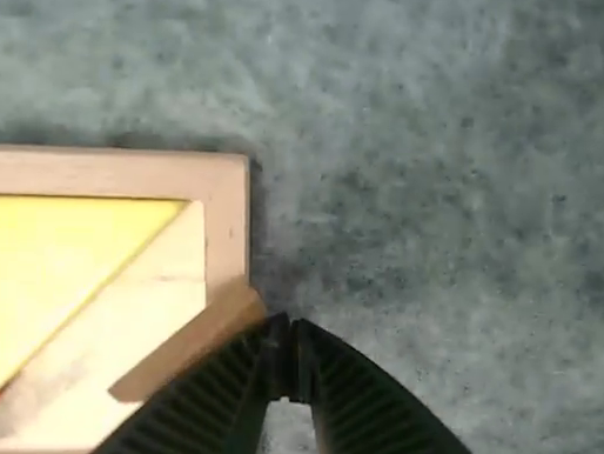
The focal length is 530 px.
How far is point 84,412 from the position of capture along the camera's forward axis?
140 millimetres

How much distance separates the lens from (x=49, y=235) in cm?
12.3

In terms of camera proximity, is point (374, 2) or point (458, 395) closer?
point (374, 2)

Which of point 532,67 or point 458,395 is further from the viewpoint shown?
point 458,395

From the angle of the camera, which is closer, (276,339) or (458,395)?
(276,339)

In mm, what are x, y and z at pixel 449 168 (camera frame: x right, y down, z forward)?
(34, -14, 122)

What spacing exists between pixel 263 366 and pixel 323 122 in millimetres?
55

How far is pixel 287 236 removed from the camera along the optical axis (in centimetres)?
12.8

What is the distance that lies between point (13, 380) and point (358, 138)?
106 millimetres

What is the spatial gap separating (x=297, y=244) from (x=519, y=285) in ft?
0.18

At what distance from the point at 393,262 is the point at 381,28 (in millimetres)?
53

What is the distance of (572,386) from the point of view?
0.439 ft

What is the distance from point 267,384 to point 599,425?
0.09 m

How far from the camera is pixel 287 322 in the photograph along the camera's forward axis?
0.416ft

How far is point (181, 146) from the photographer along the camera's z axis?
0.12 m

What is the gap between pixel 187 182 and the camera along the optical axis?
11.8 centimetres

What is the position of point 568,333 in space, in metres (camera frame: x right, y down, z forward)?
(0.067, 0.027, 0.131)

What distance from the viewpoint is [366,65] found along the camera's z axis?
0.12 m

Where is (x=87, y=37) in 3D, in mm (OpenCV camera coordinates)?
(-46, -41, 119)

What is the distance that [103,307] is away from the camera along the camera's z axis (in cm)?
13.3

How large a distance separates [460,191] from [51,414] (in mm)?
119
